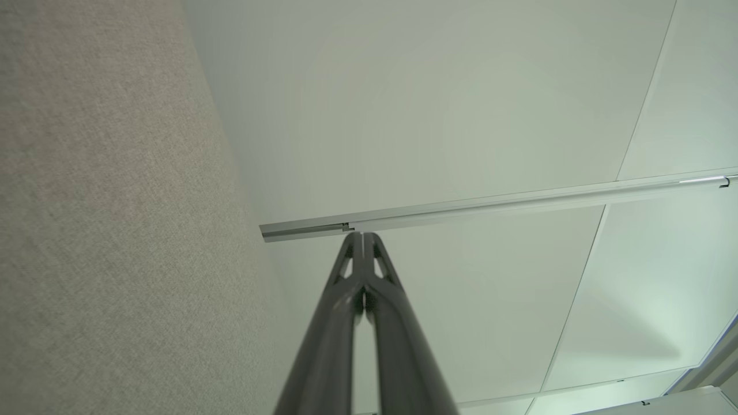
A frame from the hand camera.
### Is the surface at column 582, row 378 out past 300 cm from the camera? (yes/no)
no

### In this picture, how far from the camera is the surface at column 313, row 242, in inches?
Roughly 32.3 in from the viewpoint.

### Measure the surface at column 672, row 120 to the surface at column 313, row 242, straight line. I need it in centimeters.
That's roughly 100.4 cm.

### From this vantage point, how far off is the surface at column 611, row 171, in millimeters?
Estimated at 752 mm.

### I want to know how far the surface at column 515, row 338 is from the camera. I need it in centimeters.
Approximately 108.9 cm.

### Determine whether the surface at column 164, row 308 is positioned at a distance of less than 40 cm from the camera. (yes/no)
yes

